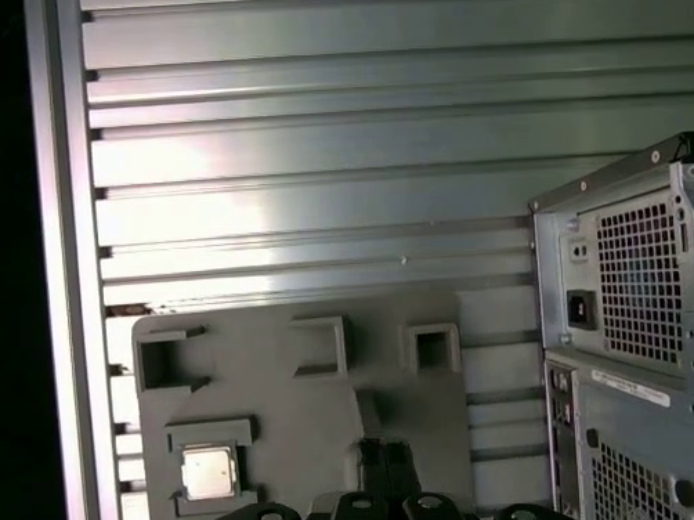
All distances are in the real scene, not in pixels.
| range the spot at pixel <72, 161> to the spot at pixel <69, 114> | 3 centimeters. |
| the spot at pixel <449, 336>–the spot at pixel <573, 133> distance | 17 centimeters. |
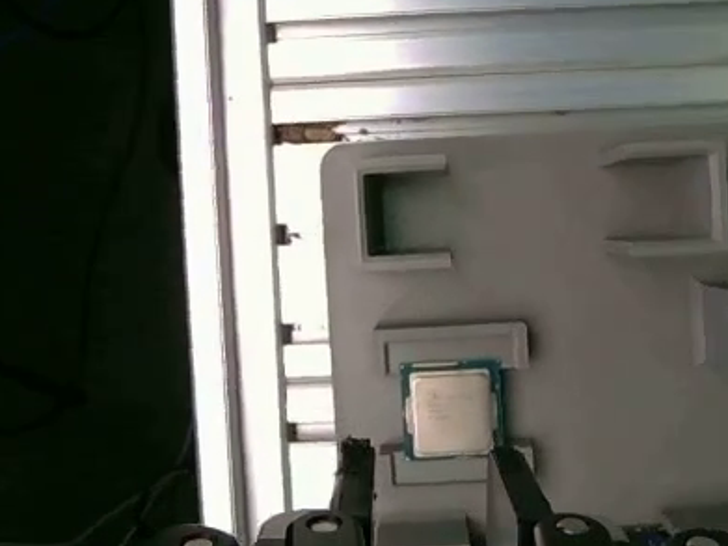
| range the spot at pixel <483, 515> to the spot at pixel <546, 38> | 19 centimeters. |
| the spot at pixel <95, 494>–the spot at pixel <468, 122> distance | 110 centimeters. |
